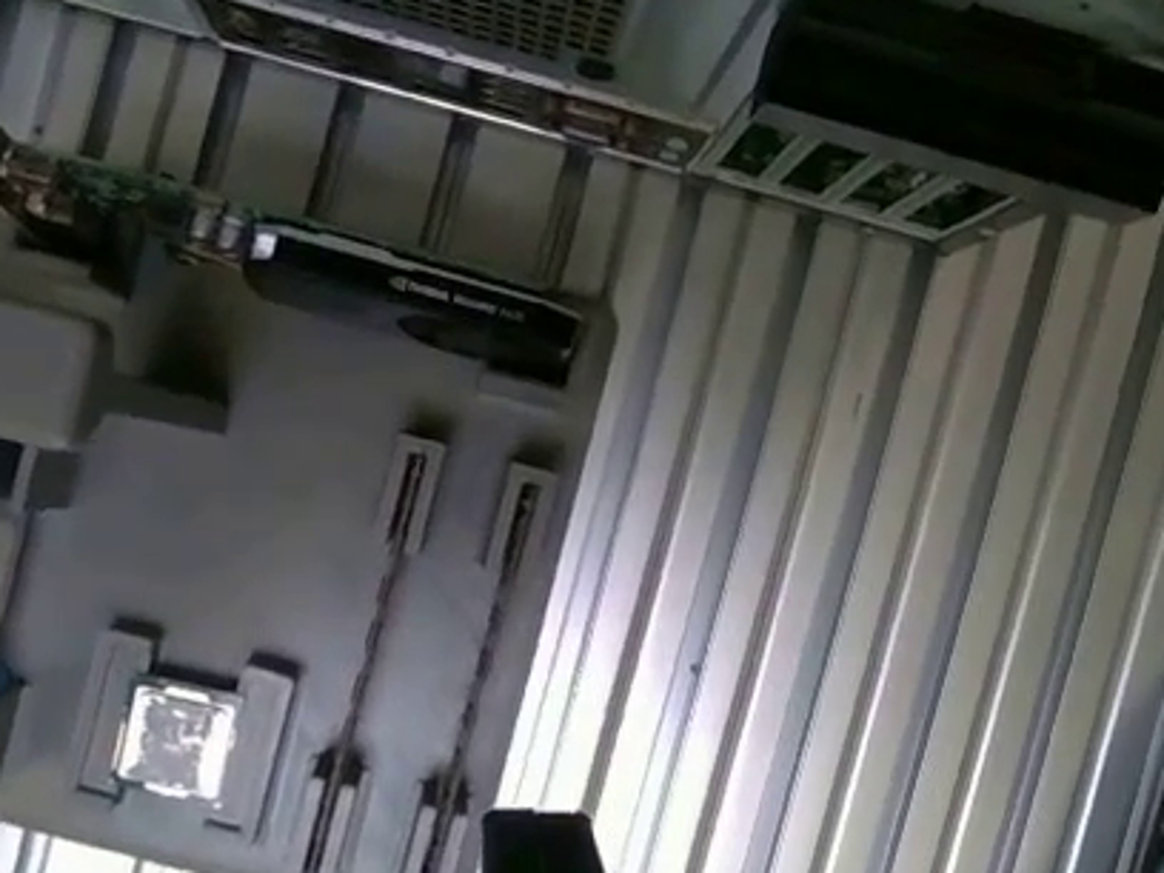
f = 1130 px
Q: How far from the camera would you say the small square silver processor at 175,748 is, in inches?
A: Roughly 14 inches from the viewpoint.
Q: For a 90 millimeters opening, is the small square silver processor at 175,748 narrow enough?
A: yep
